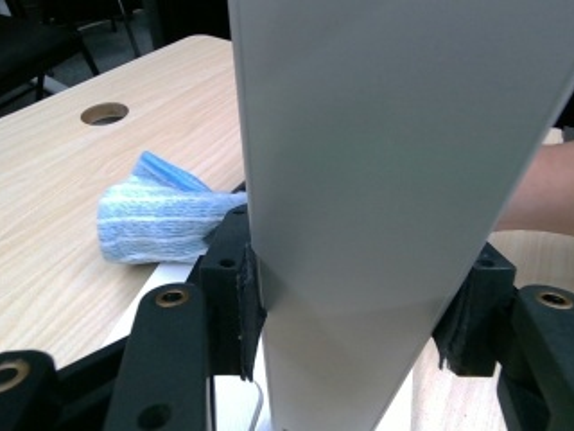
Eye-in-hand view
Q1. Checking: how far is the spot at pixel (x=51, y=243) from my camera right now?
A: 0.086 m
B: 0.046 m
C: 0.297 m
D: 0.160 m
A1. C

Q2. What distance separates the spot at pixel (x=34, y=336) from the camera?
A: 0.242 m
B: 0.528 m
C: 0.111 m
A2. A

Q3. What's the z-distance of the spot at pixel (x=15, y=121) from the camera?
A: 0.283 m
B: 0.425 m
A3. B

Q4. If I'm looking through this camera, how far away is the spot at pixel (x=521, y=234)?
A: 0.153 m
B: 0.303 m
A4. B

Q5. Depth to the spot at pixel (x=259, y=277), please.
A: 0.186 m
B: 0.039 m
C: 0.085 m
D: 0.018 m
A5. C

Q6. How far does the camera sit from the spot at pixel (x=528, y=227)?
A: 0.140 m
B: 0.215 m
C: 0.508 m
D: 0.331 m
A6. B

